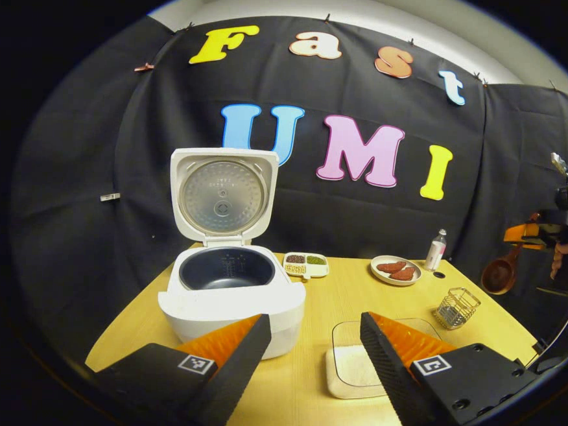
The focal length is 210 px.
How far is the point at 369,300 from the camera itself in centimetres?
51.8

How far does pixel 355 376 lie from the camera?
23.9cm

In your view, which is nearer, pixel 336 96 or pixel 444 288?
pixel 444 288

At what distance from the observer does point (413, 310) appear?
1.458ft

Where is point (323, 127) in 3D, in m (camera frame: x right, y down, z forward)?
(0.145, -0.383, 0.738)

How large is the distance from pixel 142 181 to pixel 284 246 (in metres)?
0.733

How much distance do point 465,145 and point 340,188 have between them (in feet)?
2.396

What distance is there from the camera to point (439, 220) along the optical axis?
0.788 m

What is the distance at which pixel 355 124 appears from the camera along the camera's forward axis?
2.370 ft

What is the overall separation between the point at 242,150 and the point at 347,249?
65.8 centimetres

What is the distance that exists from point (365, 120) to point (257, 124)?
429 mm

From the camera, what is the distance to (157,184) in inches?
31.44

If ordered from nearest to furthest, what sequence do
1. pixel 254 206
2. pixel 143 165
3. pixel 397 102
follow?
pixel 254 206
pixel 397 102
pixel 143 165

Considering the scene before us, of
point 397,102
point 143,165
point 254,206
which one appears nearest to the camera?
point 254,206

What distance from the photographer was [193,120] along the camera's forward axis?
74.9 cm

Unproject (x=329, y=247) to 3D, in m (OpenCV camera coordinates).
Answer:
(0.193, 0.168, 0.865)

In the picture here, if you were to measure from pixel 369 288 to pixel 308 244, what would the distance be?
1.152ft

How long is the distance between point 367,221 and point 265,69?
34.41 inches

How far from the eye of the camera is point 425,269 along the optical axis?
2.273ft

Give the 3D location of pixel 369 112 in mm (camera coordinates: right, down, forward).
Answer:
(330, -474, 702)

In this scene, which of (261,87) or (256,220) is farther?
(261,87)

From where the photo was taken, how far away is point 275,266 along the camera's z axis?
44.9cm

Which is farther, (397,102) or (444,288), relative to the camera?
(397,102)
